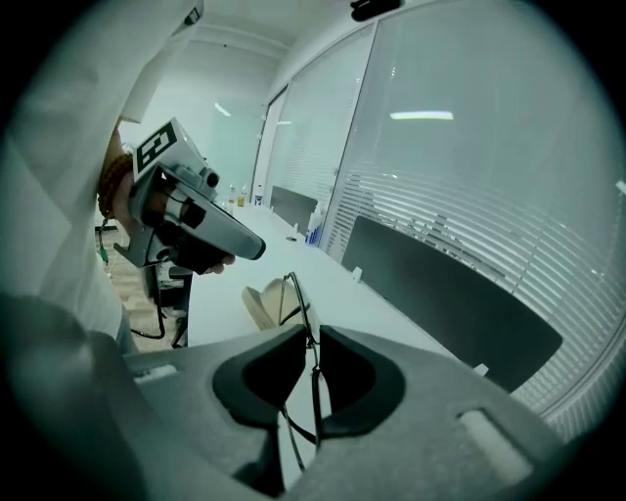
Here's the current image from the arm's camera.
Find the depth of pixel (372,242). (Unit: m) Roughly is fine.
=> 0.55 meters, roughly.
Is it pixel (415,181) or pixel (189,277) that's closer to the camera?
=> Pixel (415,181) is closest.
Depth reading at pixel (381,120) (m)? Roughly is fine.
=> I'd say 0.49 meters.
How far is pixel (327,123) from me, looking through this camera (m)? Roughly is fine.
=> It's about 0.76 meters away.
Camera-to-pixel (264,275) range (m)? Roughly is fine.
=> I'd estimate 0.50 meters.
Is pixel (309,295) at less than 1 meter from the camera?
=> yes
